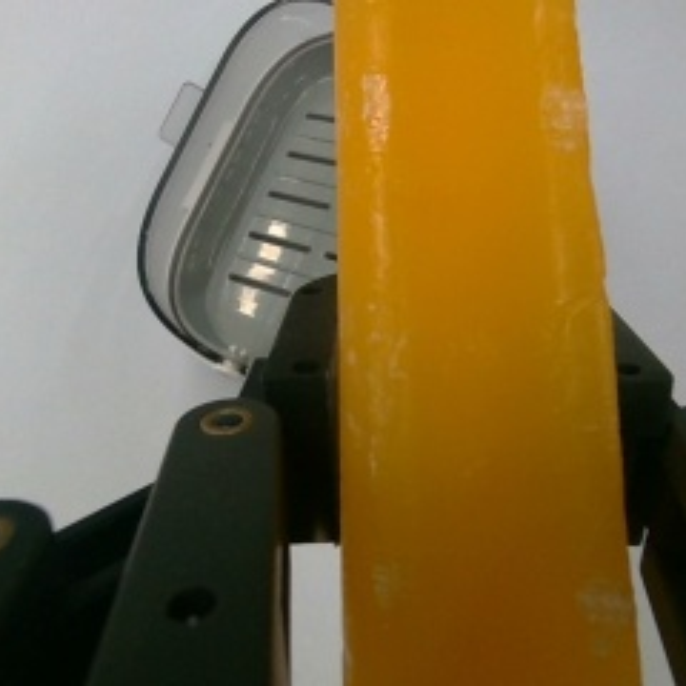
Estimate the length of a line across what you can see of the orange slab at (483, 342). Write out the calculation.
Real size ≈ 3.3 cm
Edges: (340, 348), (614, 338)
Size in pixels = sqrt((614 - 340)^2 + (348 - 338)^2) = 274 px
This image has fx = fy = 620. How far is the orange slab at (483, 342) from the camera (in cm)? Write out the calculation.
Depth = focal length * real size / size in pixels = 620 * 3.3 / 274 = 7.5 cm
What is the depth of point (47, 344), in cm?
24.0
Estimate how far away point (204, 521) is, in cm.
6.1
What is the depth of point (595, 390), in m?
0.073
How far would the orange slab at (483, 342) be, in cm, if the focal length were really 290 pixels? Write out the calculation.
Depth = focal length * real size / size in pixels = 290 * 3.3 / 274 = 3.5 cm
